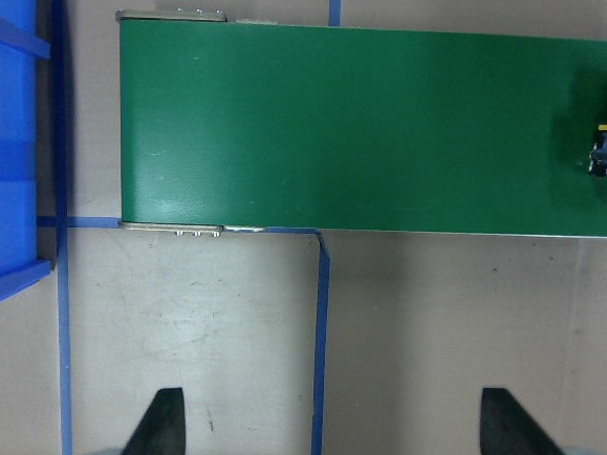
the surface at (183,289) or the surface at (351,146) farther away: the surface at (183,289)
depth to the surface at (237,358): 46.1 cm
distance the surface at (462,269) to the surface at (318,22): 26.0 cm
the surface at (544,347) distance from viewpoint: 46.9 cm
